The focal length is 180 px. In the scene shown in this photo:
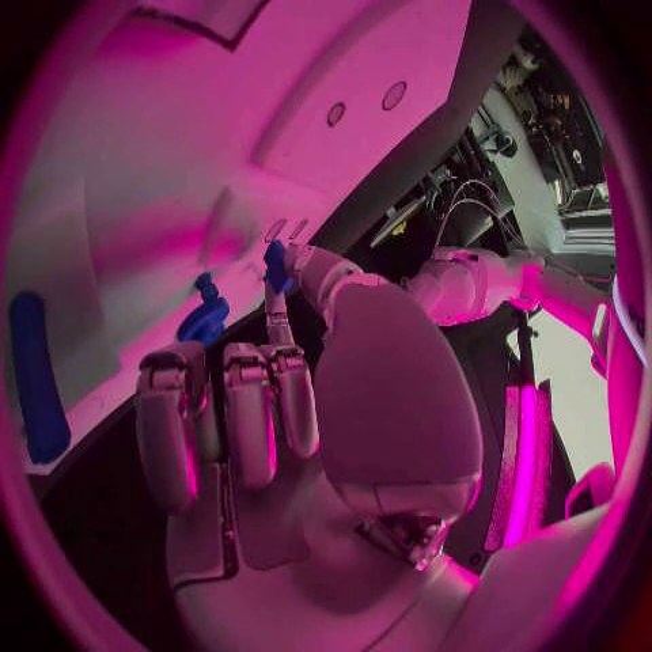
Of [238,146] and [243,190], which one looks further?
[243,190]

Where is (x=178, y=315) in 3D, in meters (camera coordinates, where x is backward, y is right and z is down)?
(-0.131, -0.125, -0.007)

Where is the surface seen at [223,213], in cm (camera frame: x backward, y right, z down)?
(-8.7, -5.5, -5.1)

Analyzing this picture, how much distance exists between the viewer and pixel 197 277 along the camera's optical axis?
4.61 inches

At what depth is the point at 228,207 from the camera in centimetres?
8.5

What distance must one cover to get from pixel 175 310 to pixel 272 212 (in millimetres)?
101

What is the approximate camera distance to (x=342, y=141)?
0.337 feet

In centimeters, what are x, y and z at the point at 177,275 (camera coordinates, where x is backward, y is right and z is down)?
(-9.5, -9.4, -2.7)

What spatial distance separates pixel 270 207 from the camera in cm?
11.3

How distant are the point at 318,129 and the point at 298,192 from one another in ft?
0.158

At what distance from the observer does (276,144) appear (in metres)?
0.071

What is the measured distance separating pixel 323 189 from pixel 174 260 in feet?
0.422

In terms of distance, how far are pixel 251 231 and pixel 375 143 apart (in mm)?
127

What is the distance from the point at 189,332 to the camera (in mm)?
147

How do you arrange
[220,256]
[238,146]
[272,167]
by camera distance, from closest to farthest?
[238,146] < [272,167] < [220,256]

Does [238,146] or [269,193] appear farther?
[269,193]

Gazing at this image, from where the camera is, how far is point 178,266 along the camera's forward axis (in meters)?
0.091

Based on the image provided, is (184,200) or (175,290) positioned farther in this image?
(175,290)

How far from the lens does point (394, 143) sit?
148 millimetres

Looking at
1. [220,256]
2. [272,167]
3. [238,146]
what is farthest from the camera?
[220,256]

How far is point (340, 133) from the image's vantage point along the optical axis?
0.092m

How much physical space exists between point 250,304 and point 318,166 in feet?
0.731

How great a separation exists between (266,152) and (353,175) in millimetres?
126
